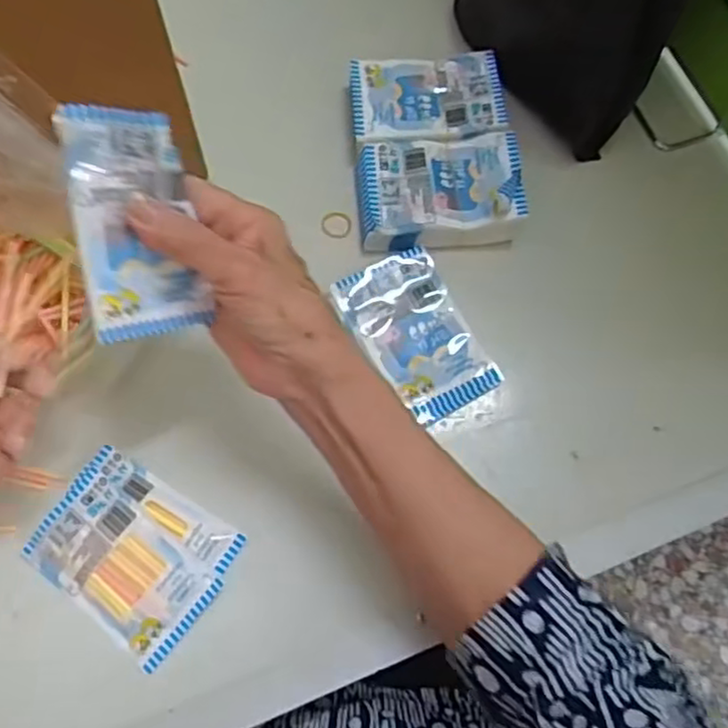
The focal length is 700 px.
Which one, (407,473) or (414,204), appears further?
(414,204)

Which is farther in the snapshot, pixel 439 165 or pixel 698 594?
pixel 698 594

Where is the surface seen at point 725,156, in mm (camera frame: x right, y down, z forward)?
(256, -147, 500)

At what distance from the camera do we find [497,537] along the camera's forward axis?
0.33 metres

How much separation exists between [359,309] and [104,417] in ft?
0.58

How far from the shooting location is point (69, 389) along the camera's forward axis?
1.409ft

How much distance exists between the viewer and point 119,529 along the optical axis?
39.7cm

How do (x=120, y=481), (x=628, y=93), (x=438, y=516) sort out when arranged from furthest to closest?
1. (x=628, y=93)
2. (x=120, y=481)
3. (x=438, y=516)

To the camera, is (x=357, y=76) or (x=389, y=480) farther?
(x=357, y=76)

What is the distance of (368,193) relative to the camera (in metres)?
0.47

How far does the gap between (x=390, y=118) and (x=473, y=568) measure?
0.31 m

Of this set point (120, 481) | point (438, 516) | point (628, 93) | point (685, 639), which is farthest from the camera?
point (685, 639)

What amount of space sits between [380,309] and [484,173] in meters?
0.12

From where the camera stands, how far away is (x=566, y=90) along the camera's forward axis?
0.47 m

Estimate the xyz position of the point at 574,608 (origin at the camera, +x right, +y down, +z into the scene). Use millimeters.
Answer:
(98, 114, 327)

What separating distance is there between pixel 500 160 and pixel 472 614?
291mm

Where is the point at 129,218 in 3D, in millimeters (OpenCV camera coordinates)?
(-108, -67, 319)

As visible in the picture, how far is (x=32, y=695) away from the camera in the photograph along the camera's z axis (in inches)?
15.13

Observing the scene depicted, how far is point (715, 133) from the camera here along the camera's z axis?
0.52m

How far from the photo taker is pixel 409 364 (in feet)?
1.48

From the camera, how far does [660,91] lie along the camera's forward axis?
555 millimetres

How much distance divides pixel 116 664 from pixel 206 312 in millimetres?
206

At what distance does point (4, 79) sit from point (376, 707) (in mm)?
430
